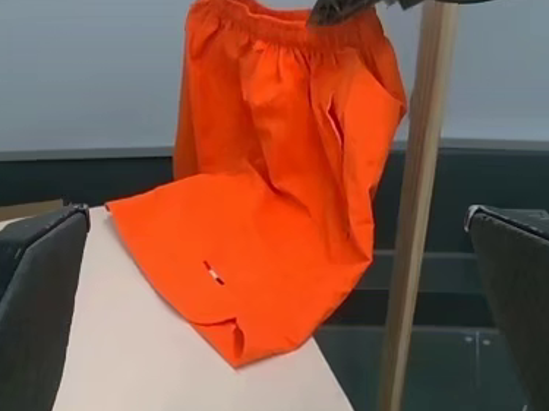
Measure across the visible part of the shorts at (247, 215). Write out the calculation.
Real size ≈ 29.3 cm
Edge pixels: (199, 331), (326, 26)
Size in pixels = sqrt((326 - 199)^2 + (331 - 26)^2) = 330 px
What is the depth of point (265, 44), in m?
0.584
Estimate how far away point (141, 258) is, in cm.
53.4
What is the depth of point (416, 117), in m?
0.632
